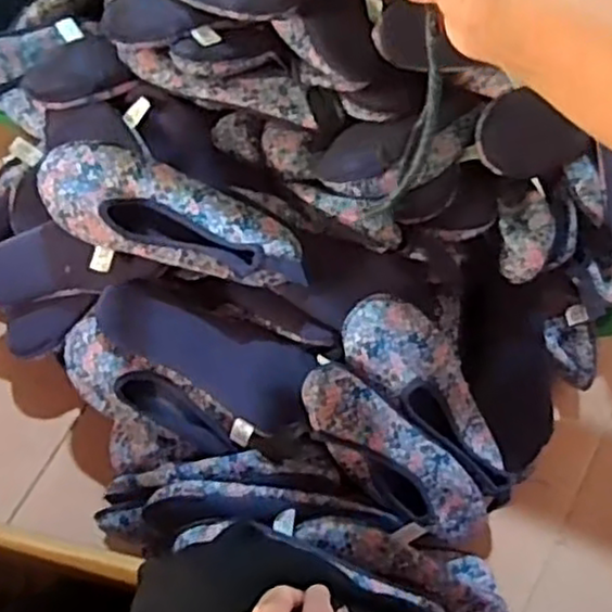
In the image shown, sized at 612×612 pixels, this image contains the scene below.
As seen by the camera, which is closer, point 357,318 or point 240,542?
point 240,542

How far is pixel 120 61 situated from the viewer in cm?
88.5

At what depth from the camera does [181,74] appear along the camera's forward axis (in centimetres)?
82.6

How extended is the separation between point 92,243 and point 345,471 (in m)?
0.34

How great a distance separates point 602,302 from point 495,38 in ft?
1.75

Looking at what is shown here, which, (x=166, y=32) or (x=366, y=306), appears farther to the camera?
(x=166, y=32)

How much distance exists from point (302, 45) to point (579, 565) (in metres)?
0.66

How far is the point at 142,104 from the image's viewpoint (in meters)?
0.89

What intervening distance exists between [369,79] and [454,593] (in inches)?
21.61

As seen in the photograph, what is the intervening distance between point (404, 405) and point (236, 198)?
27.0 centimetres

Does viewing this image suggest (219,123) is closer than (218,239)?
No

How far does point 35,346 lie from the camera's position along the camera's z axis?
0.89 meters

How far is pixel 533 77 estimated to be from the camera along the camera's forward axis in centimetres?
40.5

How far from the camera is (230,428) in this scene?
80.8 cm

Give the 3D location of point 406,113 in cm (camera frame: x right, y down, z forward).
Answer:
(10.7, -20.3, 82.3)

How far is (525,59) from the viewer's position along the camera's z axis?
39.7cm

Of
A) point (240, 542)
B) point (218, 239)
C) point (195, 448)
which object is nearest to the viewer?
point (240, 542)

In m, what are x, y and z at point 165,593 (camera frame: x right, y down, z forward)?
(-0.095, 0.195, 0.514)

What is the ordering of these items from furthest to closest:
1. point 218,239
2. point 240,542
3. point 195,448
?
1. point 195,448
2. point 218,239
3. point 240,542

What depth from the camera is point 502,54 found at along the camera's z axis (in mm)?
405

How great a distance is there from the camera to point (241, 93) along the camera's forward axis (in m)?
0.84

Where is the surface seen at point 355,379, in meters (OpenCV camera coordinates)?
(0.049, 0.073, 0.755)

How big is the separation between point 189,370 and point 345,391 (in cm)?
17.2
